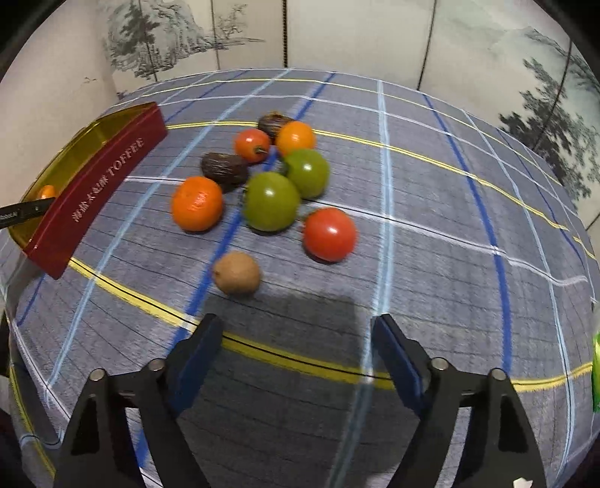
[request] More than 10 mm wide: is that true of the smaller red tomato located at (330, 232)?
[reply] yes
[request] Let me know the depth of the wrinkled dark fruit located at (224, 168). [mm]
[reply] around 153 mm
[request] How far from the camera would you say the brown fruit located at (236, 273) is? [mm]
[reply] around 114 mm
